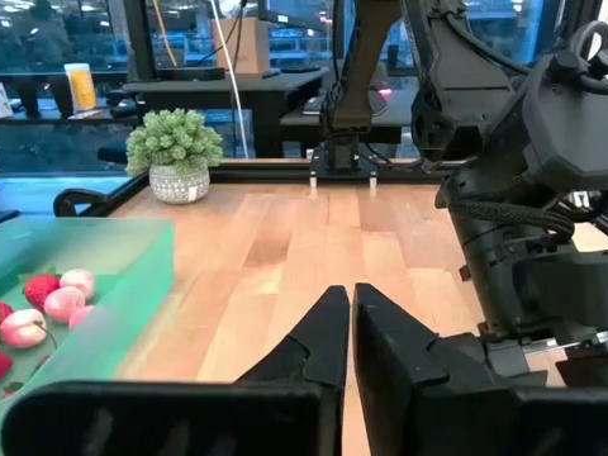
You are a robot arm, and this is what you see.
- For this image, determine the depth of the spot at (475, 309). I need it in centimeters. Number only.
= 39.0
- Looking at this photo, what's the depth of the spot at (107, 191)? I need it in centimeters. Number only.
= 65.5
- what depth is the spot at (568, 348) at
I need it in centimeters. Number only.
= 26.8
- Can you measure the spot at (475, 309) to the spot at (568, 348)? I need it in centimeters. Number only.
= 12.3
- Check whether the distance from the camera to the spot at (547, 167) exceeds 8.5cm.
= Yes
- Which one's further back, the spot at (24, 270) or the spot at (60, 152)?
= spot at (60, 152)
